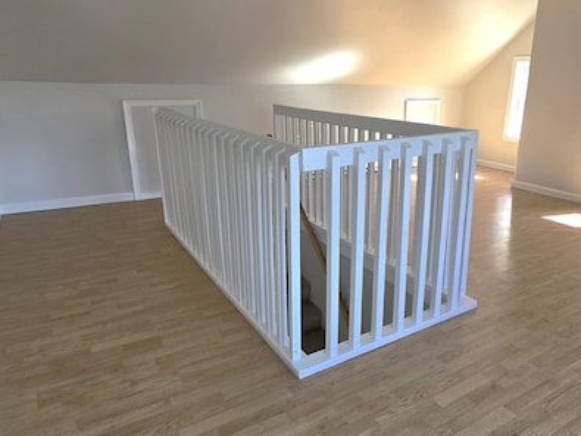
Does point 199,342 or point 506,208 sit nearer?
point 199,342

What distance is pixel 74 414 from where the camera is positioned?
1920 mm

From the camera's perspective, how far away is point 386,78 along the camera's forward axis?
19.8ft

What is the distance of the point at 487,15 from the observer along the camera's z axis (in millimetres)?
5164

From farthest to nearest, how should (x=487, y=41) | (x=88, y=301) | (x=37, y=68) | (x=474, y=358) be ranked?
(x=487, y=41), (x=37, y=68), (x=88, y=301), (x=474, y=358)

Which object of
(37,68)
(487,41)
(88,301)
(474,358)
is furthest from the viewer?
(487,41)

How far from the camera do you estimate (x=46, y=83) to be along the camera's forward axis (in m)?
4.54

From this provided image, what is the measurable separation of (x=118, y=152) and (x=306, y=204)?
2.13 meters

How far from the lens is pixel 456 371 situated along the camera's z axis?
2.00 meters

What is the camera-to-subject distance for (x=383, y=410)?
1.81 m

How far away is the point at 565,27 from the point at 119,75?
4.51 meters

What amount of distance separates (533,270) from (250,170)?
2.13 m

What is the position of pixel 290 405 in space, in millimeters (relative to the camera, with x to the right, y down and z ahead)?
(7, 758, 1873)

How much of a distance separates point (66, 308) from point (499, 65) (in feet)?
20.0

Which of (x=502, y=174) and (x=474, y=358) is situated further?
(x=502, y=174)

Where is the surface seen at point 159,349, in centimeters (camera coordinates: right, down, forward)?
(-62, 63, 232)

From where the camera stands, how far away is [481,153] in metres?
6.76

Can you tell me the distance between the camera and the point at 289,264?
2.03m

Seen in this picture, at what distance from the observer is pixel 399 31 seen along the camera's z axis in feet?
16.4

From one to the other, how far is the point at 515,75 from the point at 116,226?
5364 millimetres

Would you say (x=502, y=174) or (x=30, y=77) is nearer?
(x=30, y=77)

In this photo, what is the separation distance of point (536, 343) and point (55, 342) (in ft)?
7.84

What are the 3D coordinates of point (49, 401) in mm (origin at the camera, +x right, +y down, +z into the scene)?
(-958, 740, 2006)
